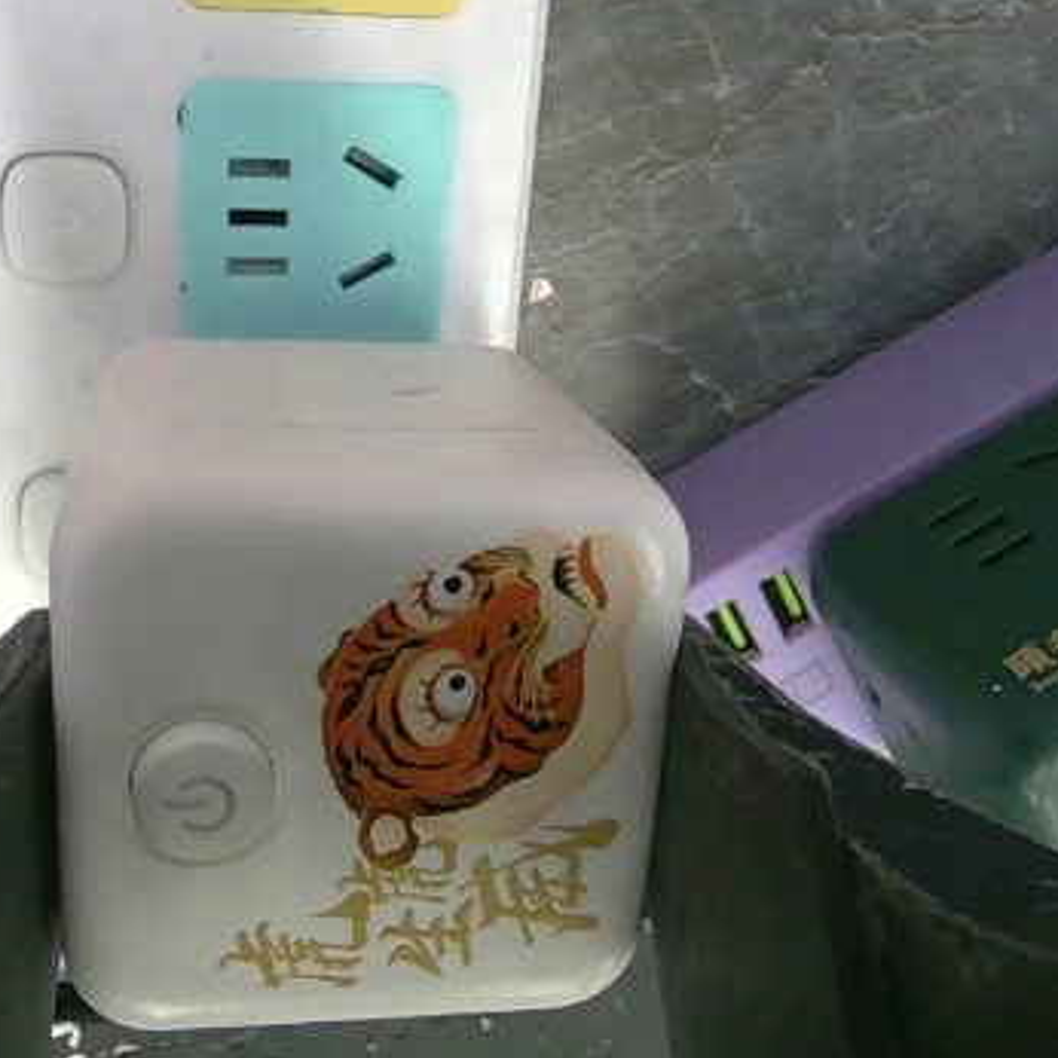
### Does moving the white cube plug to where the teal socket is mean moving it farther from the camera or closer to the camera?
farther

### Is the white cube plug thinner than 5 in in width? (Y/N)
Y

### Move the teal socket, not the camera: which way, horizontally, gets it centred in the image?
right

### Would the white cube plug need to be nudged right or left to be horizontally centred in the image?
right

